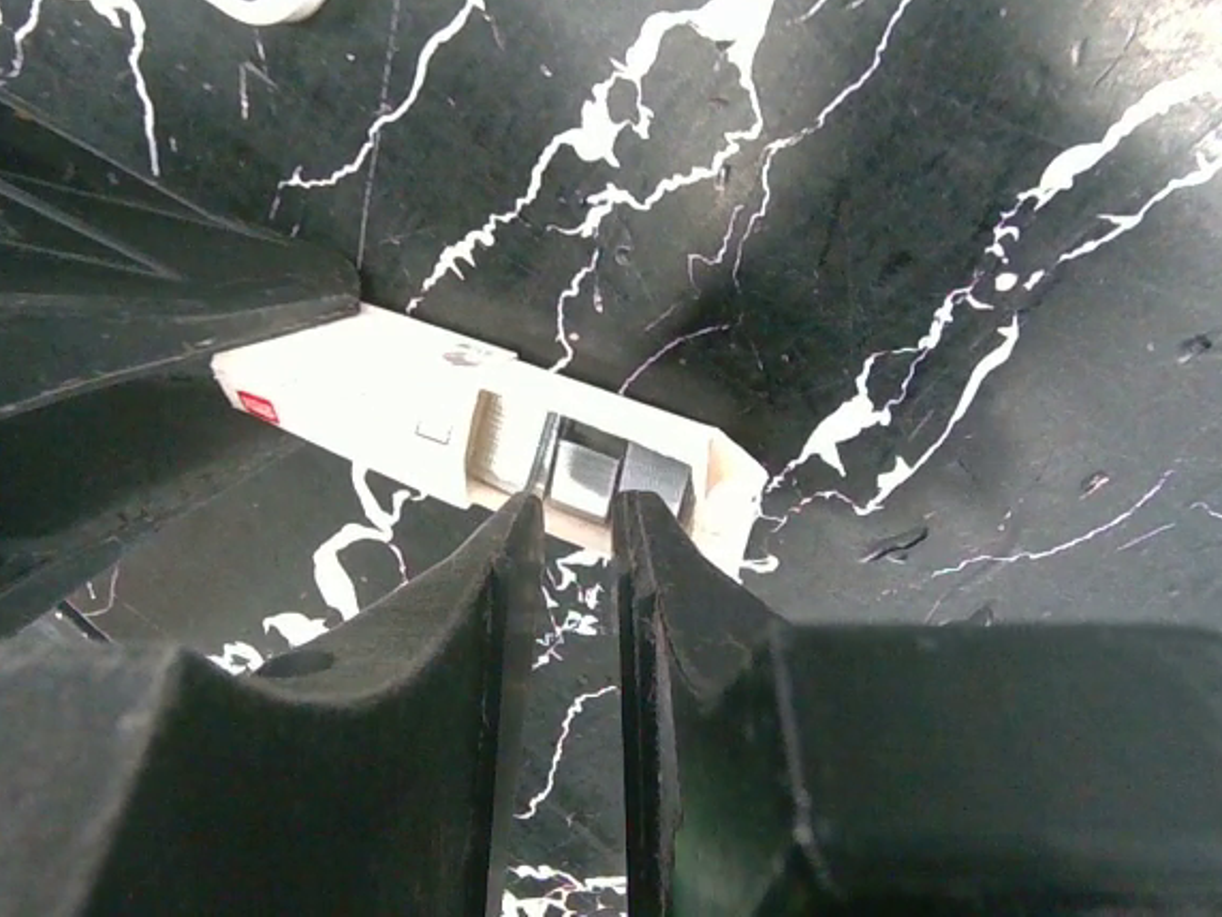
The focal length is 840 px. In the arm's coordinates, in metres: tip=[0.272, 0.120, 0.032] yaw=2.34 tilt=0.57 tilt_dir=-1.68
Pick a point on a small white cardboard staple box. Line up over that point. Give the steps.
Small white cardboard staple box: at (415, 402)
Going straight down, the gripper lands at: (589, 491)
Offset right in the image ≈ -0.032 m
Offset up in the image ≈ 0.014 m
Image right, in the arm's axes = (cos(yaw), sin(yaw)) = (cos(2.34), sin(2.34)) = (-0.696, 0.718)
Image up, in the arm's axes = (-sin(yaw), cos(yaw)) = (-0.718, -0.696)
Move = offset right × image right + offset up × image up = -0.032 × (-0.696, 0.718) + 0.014 × (-0.718, -0.696) = (0.012, -0.033) m
Goal = tip + move = (0.272, 0.120) + (0.012, -0.033) = (0.284, 0.087) m
Distance to move = √(0.012² + (-0.033)²) = 0.035 m
Already lined up (within 0.02 m)? 0.035 ≥ 0.02, so no
